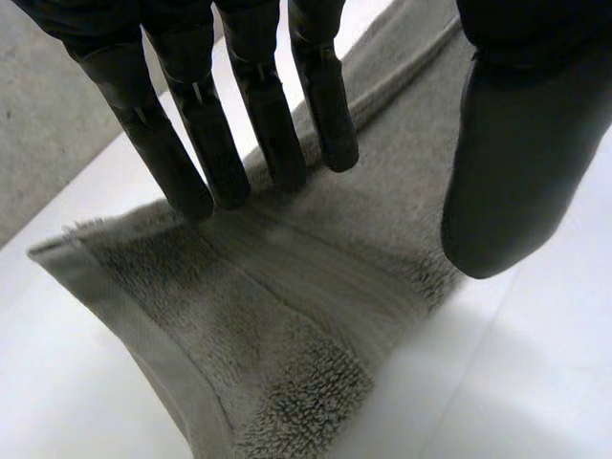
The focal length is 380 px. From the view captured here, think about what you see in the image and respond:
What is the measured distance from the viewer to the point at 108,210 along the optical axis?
415mm

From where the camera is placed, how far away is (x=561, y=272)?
191mm

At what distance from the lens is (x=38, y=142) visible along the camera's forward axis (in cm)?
47.5

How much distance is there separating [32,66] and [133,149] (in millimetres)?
147

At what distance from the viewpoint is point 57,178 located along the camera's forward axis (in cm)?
49.9

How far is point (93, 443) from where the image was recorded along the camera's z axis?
0.656 feet

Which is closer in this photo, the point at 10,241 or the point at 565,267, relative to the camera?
the point at 565,267

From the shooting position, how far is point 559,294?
185 mm

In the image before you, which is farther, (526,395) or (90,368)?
(90,368)

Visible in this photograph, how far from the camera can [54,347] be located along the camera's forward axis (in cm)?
27.2

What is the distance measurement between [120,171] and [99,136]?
0.098 meters

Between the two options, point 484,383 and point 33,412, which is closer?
point 484,383

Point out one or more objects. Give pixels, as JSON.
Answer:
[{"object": "towel", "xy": [287, 316]}]

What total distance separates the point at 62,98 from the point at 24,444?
1.381 feet

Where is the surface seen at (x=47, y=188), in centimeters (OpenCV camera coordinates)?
(-34.4, -5.8, 49.3)

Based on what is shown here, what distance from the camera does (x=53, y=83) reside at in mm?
469

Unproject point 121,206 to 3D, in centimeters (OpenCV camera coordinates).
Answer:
(-20.4, -2.9, 41.2)

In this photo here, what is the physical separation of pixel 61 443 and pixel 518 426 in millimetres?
237
